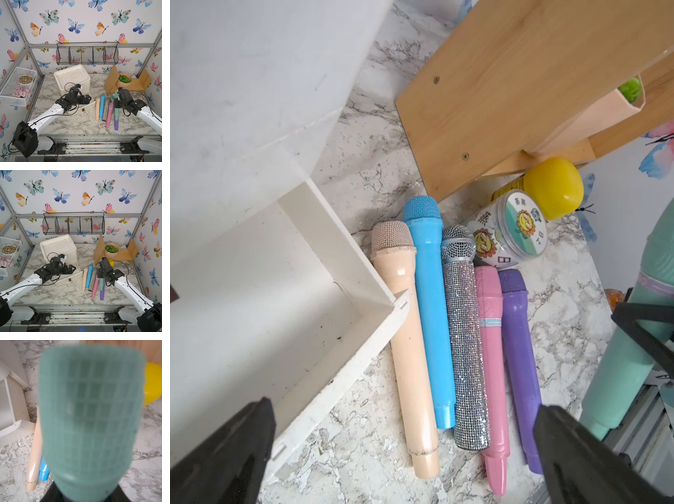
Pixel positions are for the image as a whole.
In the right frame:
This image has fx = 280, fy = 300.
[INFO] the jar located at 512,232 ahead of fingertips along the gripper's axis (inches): 9.1
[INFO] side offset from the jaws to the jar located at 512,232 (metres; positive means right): +0.122
